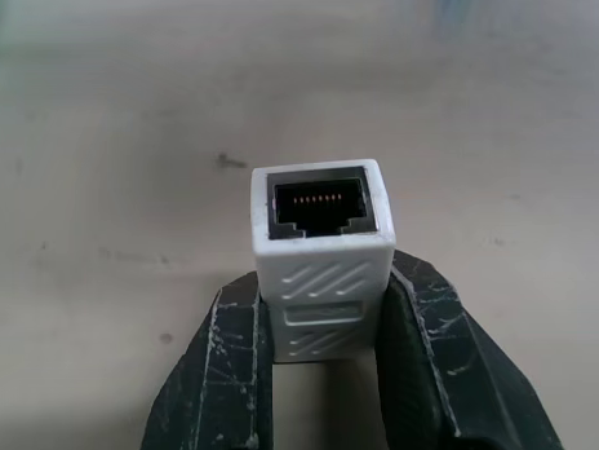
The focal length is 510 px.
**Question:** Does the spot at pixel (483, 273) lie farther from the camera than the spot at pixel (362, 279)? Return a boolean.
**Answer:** true

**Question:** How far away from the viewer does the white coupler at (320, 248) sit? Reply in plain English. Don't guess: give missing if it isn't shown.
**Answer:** Roughly 74 millimetres from the viewpoint.

